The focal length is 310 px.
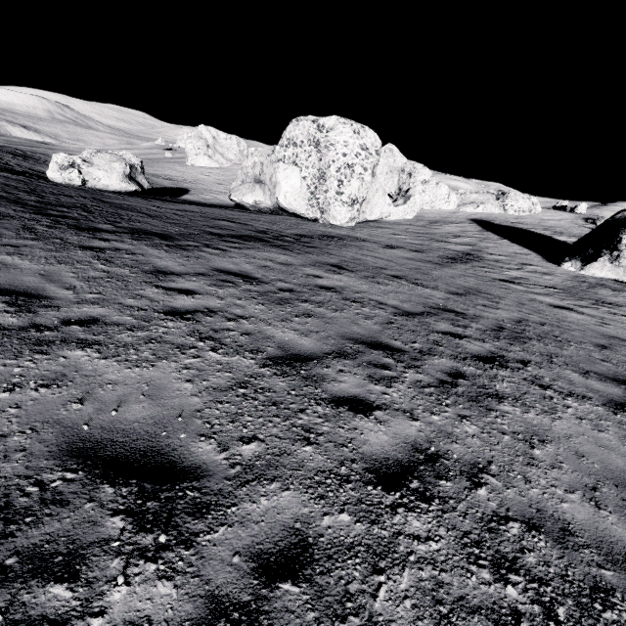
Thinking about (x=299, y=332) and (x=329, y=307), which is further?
(x=329, y=307)

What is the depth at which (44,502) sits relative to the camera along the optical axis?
2.19 meters

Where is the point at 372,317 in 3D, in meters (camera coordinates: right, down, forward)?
(1.33, 0.10, 7.03)

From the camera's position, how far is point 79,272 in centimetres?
603

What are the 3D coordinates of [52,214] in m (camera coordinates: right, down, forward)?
(-8.30, -3.13, 9.96)

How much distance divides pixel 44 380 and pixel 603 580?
5.36 m

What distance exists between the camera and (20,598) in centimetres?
173

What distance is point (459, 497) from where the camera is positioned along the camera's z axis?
2.97m

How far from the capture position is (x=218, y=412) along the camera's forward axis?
334cm

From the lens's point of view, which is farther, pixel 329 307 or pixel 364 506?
pixel 329 307

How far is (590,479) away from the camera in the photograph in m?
3.58

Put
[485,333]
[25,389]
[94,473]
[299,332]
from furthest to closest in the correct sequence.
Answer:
[485,333] > [299,332] > [25,389] > [94,473]

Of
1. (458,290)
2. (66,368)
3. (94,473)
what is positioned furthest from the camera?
(458,290)

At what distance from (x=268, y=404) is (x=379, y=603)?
2017 mm

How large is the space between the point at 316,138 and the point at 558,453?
23.3 metres

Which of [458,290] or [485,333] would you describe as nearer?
[485,333]

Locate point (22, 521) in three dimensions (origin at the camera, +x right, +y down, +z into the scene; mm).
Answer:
(-1909, 1375, 2061)

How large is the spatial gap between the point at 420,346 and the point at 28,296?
6.60 m

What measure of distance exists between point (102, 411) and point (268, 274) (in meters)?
5.89

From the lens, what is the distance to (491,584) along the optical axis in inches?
90.7

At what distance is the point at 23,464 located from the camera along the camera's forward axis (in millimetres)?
2408

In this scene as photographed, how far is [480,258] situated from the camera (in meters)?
19.1

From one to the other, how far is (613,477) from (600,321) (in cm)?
1040
